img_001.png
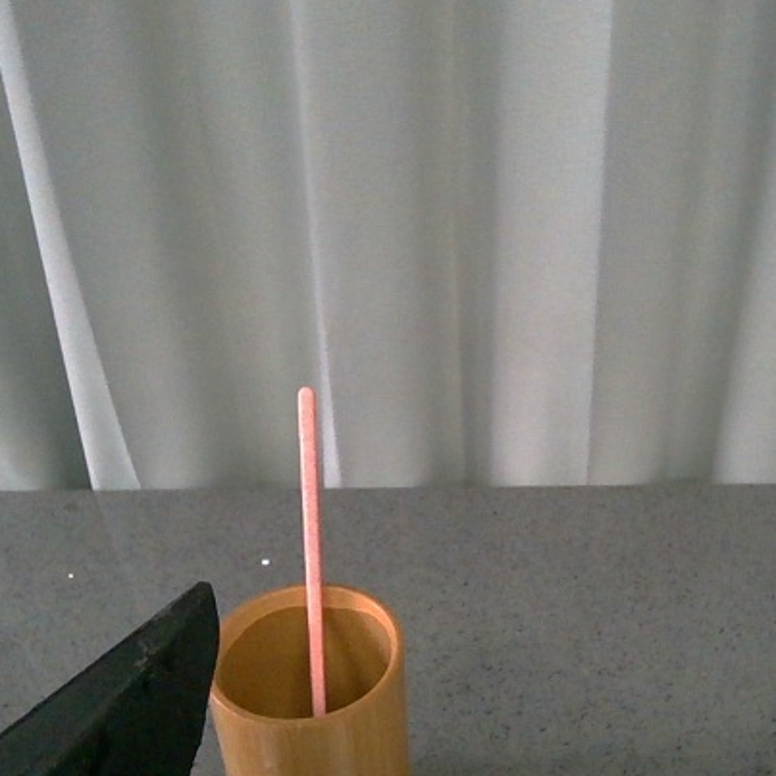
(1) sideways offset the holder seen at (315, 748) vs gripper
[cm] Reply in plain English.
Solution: Looks like 6 centimetres left.
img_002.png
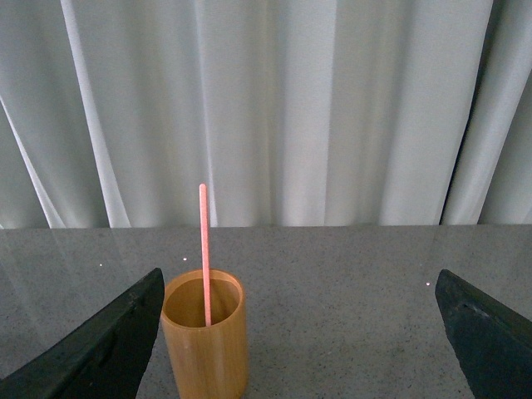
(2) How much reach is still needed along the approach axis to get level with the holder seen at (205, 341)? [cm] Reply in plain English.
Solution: 11 centimetres in the pointing direction.
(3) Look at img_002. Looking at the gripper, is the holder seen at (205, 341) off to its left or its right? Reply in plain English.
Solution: My answer: left.
